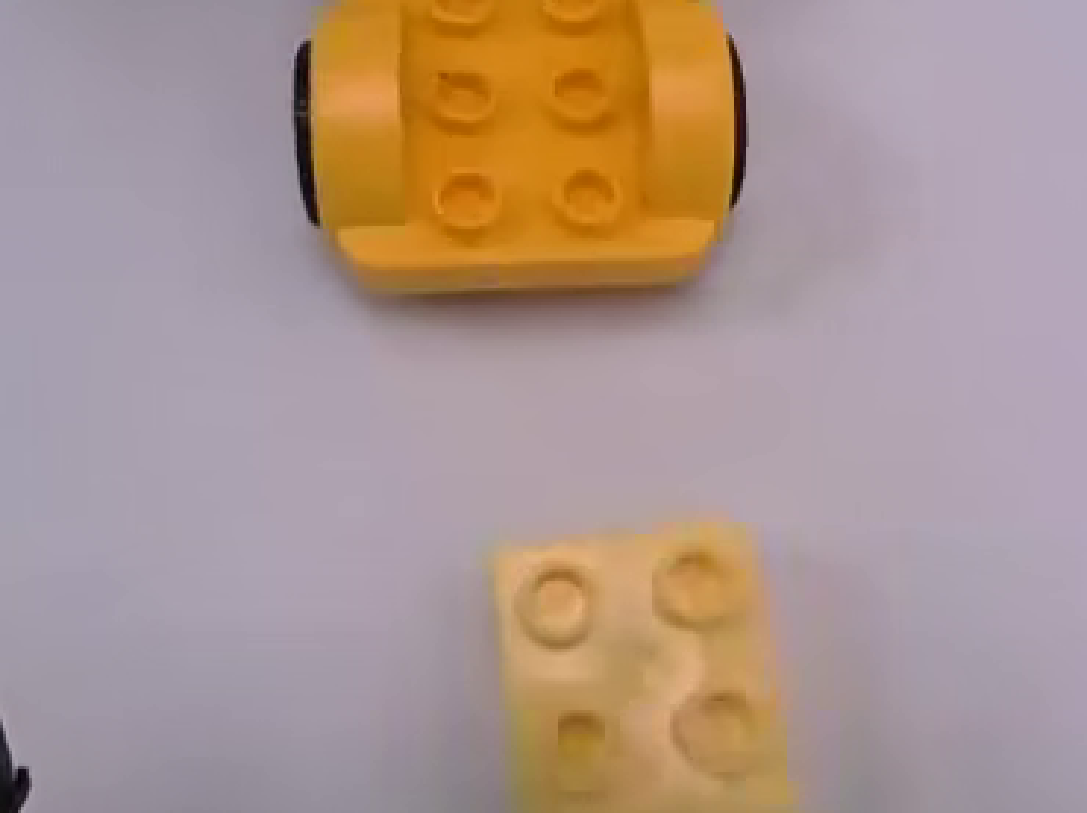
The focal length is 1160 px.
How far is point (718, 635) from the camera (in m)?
0.135
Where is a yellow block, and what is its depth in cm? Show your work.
Location: (653, 761)
Edge pixels: (509, 760), (782, 723)
Size in pixels = √((782 - 509)² + (760 - 723)²) = 275 px
Real size ≈ 3.1 cm
Depth = focal length × real size / size in pixels = 1160 × 3.1 / 275 = 13.1 cm
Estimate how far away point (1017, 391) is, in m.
0.170
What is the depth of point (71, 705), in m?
0.147
